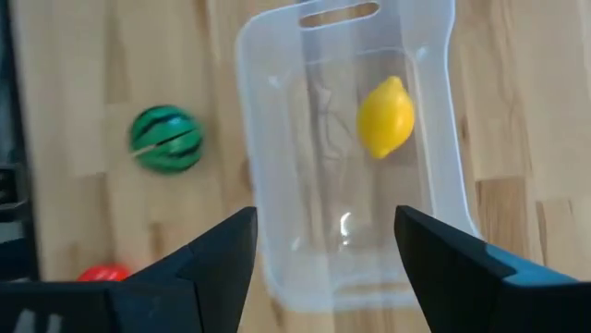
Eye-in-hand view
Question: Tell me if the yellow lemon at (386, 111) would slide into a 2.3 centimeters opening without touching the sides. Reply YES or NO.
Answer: NO

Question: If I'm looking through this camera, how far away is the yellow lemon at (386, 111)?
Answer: It's roughly 234 millimeters from the lens.

